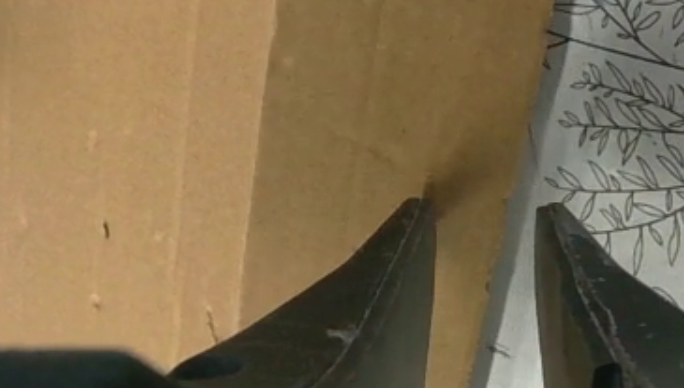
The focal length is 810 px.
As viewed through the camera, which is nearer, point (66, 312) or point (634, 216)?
point (634, 216)

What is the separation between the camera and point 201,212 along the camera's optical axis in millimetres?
159

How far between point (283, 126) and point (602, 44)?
0.202ft

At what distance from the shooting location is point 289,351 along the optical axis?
84 millimetres

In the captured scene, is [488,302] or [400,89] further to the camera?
[488,302]

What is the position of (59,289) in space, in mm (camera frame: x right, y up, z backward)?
(-62, -21, -199)

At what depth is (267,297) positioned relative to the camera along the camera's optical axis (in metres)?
0.158

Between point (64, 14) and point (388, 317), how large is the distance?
0.112 m

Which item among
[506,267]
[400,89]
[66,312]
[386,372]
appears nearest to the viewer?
[386,372]

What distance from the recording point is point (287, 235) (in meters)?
0.153

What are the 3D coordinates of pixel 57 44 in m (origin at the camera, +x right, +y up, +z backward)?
(-0.058, 0.031, -0.177)

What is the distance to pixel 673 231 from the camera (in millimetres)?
146

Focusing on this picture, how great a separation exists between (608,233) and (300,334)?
3.45 inches

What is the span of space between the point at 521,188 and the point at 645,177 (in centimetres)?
2.8

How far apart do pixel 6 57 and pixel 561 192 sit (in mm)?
124

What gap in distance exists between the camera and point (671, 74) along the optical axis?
5.50 inches

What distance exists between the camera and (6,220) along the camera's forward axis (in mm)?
207

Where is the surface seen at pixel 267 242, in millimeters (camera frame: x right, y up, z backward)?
(-13, -9, -153)

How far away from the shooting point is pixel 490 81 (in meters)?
0.148

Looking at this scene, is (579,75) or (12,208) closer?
(579,75)

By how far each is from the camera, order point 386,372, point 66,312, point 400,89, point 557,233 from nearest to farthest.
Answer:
1. point 386,372
2. point 557,233
3. point 400,89
4. point 66,312

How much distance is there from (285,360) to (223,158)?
75mm

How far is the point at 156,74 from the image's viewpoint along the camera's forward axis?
0.158 metres
